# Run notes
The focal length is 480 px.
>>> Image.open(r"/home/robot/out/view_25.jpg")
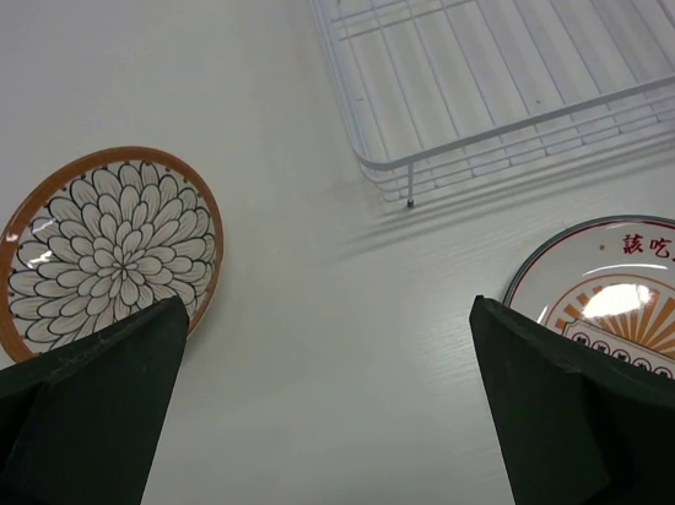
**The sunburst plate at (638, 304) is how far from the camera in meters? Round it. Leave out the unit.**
0.34

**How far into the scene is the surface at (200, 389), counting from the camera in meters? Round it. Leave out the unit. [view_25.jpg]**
0.38

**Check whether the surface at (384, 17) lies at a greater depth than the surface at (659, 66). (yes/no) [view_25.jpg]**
Yes.

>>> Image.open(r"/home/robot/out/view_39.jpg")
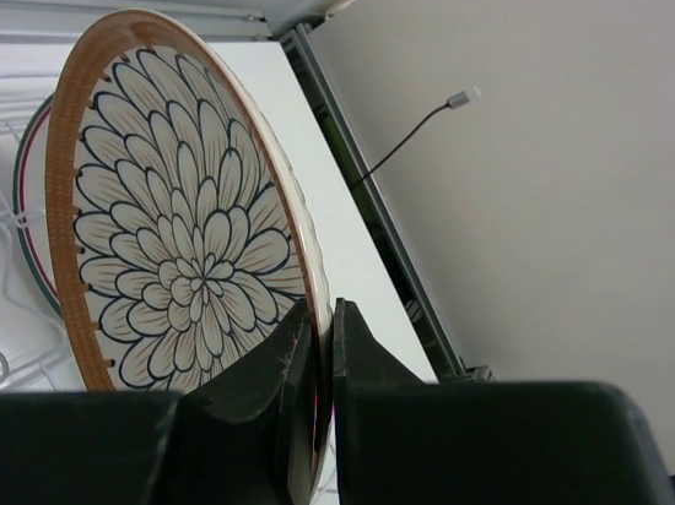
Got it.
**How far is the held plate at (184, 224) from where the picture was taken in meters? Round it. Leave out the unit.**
0.20

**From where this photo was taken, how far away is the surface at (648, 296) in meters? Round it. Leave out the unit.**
0.81

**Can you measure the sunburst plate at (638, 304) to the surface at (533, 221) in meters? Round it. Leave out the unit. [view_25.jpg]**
0.10

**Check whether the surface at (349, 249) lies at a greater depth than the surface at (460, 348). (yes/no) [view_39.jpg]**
No.

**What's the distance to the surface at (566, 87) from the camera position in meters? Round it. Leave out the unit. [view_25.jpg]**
0.41

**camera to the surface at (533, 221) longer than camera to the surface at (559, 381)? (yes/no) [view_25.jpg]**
Yes.

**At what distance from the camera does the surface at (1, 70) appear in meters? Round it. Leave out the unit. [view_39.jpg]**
0.38

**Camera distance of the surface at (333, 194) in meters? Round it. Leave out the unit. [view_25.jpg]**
0.41

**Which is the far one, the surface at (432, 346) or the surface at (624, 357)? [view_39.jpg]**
surface at (432, 346)

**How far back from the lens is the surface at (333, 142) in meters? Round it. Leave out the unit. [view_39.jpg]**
0.97

